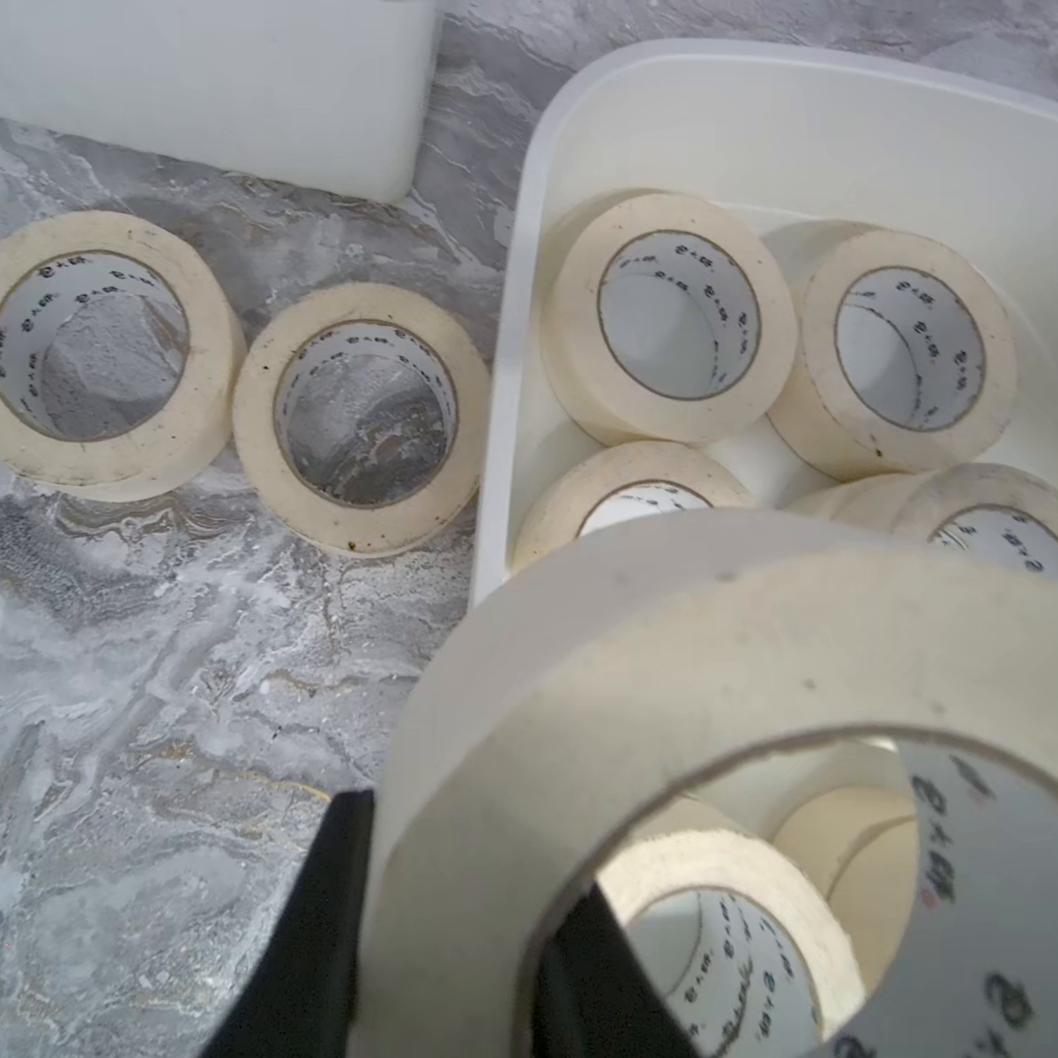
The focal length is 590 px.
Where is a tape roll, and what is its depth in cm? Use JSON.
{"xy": [70, 258], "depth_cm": 25.7}
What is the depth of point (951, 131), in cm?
26.8
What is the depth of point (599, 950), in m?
0.067
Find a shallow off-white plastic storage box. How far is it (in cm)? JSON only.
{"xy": [810, 137], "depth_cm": 27.7}
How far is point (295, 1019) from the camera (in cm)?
5.9
